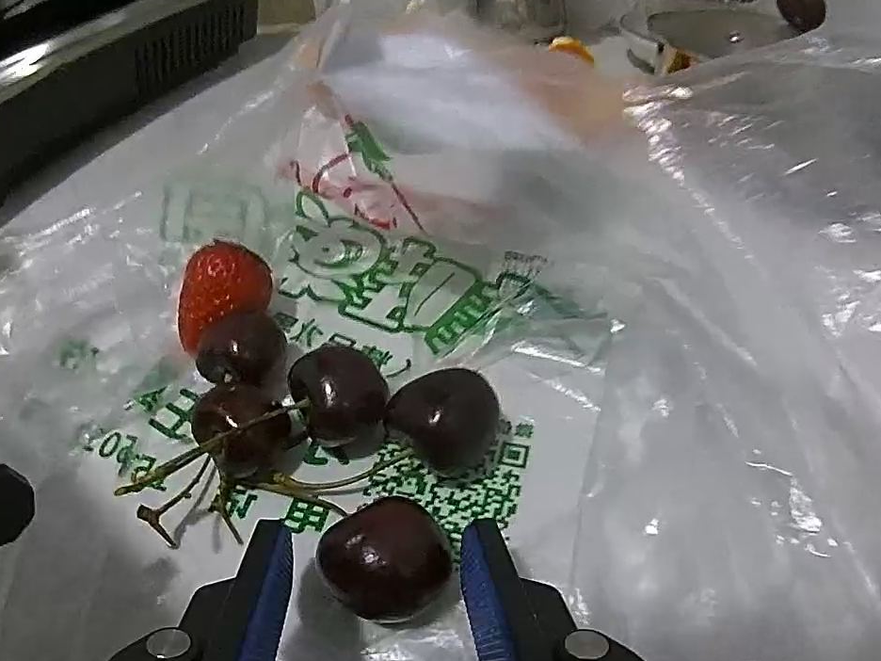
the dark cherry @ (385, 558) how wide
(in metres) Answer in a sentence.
My estimate is 0.027 m.
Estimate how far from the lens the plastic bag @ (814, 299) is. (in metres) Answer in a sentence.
It's 0.091 m away.
